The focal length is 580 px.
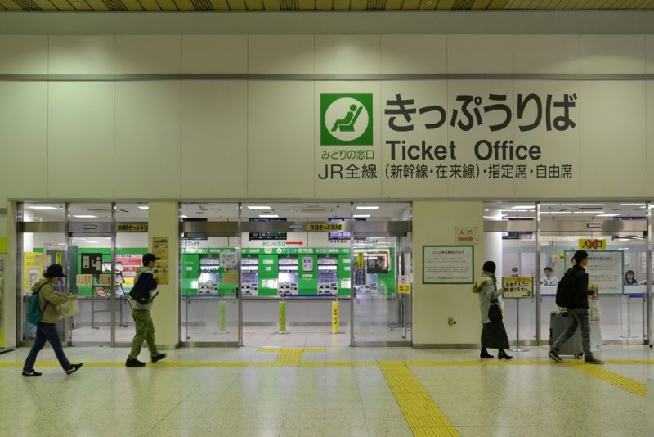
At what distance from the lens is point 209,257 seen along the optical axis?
10.1 metres

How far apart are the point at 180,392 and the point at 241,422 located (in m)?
1.50

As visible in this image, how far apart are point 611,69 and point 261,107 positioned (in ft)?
19.6

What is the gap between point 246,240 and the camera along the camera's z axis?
11.0m

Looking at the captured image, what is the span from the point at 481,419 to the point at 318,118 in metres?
5.82

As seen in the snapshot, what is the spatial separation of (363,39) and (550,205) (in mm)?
4284

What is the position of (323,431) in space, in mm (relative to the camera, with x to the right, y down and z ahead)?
(-32, 1865, 5062)

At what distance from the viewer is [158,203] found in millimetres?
9750

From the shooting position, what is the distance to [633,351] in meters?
9.38

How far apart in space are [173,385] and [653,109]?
882cm

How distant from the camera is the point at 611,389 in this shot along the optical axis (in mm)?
6574

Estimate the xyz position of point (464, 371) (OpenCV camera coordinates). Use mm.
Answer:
(1835, 2042, 7703)

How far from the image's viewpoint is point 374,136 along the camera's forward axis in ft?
31.9

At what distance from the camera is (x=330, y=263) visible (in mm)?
13711

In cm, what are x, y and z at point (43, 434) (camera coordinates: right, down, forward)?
(-247, 188, 504)

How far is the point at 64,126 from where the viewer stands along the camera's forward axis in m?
9.70

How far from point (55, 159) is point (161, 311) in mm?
3108

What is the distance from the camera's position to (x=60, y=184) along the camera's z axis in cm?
968
